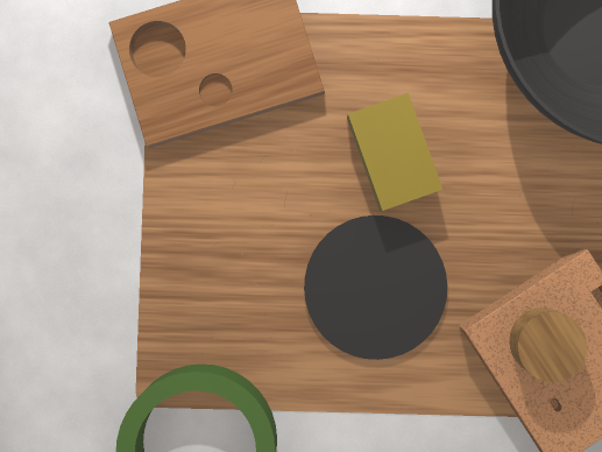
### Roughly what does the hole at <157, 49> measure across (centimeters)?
4 centimeters

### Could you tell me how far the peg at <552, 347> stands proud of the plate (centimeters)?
2 centimeters

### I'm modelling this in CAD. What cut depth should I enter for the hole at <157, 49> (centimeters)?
1 centimeter

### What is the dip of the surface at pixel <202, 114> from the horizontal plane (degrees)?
0°

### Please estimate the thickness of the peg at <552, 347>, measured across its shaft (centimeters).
4 centimeters

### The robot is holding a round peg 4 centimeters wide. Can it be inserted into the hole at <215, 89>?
No

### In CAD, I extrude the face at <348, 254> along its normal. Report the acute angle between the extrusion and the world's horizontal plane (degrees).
90°

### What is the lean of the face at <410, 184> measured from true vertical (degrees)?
90°

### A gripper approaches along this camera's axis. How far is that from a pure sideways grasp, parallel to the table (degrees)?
88°

